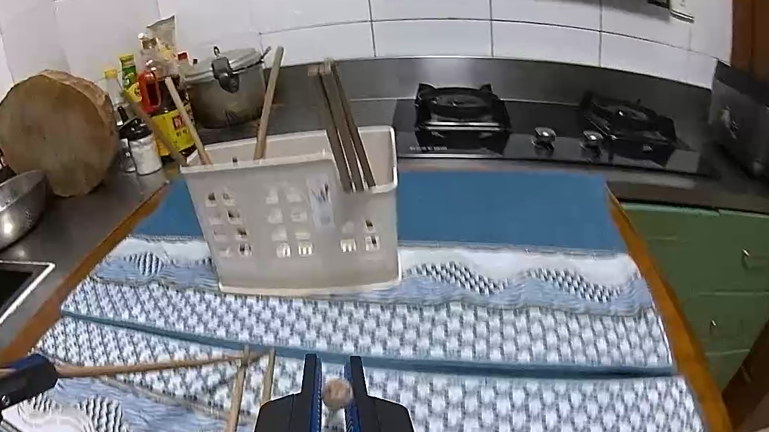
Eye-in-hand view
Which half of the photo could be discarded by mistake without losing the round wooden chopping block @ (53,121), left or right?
right
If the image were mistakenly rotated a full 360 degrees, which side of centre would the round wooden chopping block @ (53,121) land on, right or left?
left
